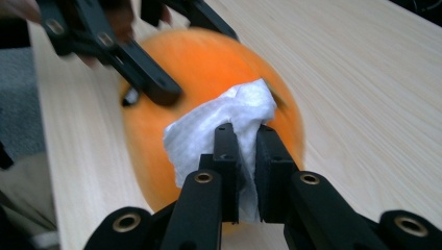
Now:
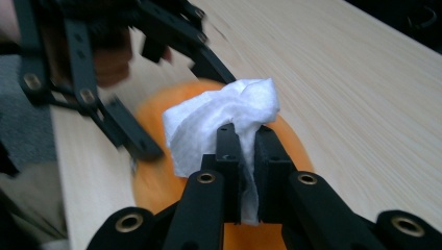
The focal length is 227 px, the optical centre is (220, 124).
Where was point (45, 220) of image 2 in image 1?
[38, 212]
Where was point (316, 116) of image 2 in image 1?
[319, 98]
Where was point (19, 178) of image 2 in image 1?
[11, 170]
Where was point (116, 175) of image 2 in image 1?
[107, 163]
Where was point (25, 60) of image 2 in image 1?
moved
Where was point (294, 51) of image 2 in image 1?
[295, 32]
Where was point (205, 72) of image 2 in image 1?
moved
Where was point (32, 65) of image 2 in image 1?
moved
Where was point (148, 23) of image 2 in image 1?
moved
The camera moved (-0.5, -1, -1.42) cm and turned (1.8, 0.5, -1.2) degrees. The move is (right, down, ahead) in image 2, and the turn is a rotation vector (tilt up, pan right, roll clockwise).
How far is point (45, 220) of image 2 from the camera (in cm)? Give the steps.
In image 1: (38, 212)
Lens distortion: small
With the camera's turn undone = (38, 212) rotated by (-1.8, -0.5, 1.2) degrees = (30, 217)
Parallax in x = 30 - 45 = -15 px
Pixels from centre = 30 - 220 = -190 px
Depth = (focal length * move right - pixels from centre * move ahead) / parallax = (227 * (-0.5) - (-190) * (-1.42)) / (-15) = (-113.5 - 269.8) / (-15) = -383.3 / (-15) = 25.6 cm
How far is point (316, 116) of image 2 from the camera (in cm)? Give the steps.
In image 1: (319, 98)
Lens distortion: small
With the camera's turn undone = (319, 98) rotated by (-1.8, -0.5, 1.2) degrees = (317, 107)
Parallax in y = 107 - 116 = -9 px, too small to triangulate
Depth ≈ 28.7 cm
